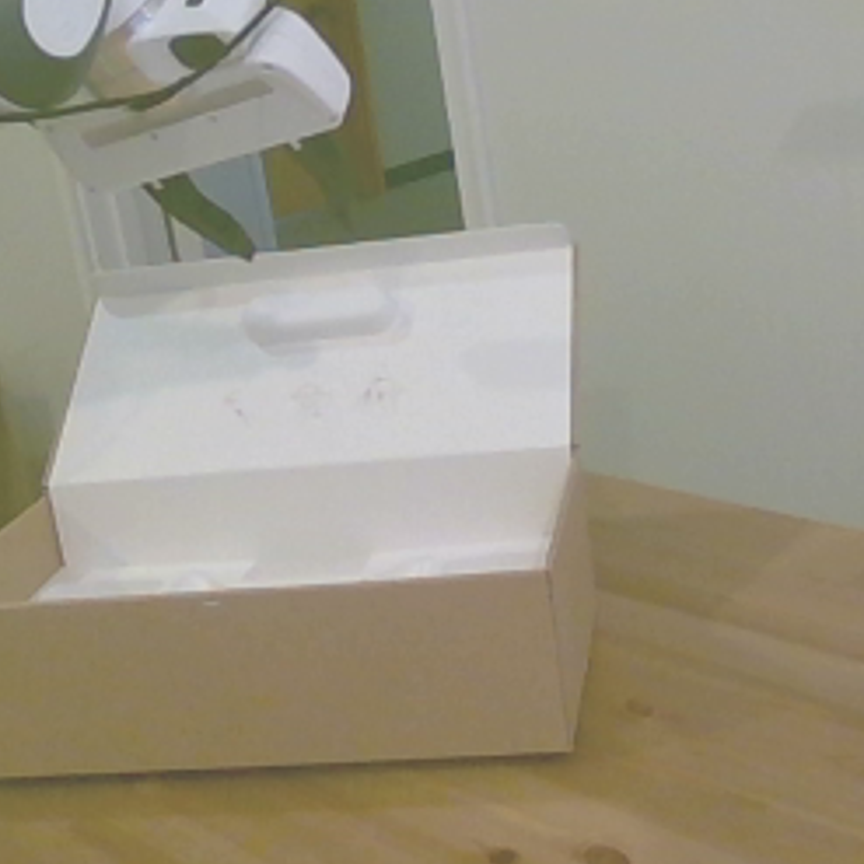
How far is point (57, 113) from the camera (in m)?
0.85
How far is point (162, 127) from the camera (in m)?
0.86
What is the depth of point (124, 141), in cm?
86.8
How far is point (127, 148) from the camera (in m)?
0.87
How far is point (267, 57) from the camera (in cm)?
79.7
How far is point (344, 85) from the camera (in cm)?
84.0
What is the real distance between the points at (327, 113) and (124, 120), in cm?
13.1
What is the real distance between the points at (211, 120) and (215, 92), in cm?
2.2
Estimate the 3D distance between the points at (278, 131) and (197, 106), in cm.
5.0
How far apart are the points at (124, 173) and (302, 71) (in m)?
0.16
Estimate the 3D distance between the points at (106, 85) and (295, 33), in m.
0.11
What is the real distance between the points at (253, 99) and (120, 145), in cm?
10.2
